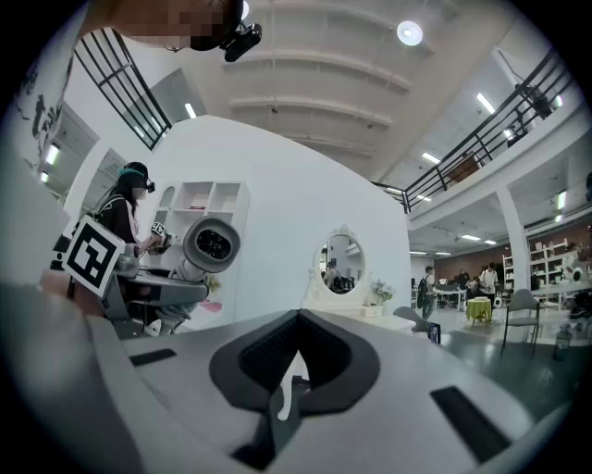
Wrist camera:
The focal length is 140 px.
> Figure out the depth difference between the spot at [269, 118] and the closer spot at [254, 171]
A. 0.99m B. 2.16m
B
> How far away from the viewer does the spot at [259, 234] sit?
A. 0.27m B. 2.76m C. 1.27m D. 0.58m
C
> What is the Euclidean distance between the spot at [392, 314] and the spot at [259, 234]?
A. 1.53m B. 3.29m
A
